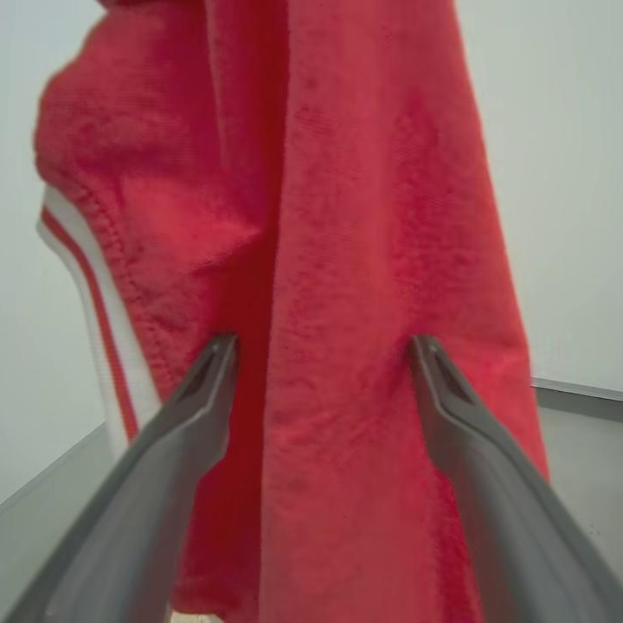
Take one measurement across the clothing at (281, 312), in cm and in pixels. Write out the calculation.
Real size ≈ 11.1 cm
Opposite edges: (94, 353), (508, 264)
Apparent size = √((508 − 94)² + (353 − 264)²) = 423 px
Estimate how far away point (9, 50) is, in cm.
55.1
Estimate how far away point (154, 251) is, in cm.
10.3
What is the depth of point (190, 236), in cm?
10.5
